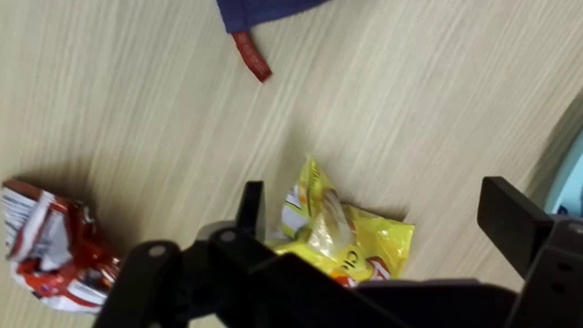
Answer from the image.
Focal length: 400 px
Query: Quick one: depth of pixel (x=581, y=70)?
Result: About 30.4 cm.
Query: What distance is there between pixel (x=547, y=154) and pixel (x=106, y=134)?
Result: About 36.7 cm.
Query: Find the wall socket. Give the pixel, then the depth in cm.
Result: Not visible.
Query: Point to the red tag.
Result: (x=252, y=57)
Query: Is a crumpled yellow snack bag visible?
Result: Yes.
